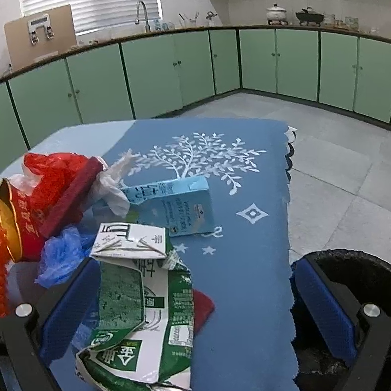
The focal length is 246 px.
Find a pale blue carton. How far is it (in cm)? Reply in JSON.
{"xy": [178, 207], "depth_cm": 23.3}
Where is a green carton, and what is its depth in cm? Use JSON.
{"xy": [142, 315], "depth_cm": 15.0}
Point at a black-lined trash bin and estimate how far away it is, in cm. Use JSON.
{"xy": [370, 283], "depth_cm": 39.9}
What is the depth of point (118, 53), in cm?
153.4
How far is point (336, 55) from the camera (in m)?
1.59
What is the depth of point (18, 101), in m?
1.19
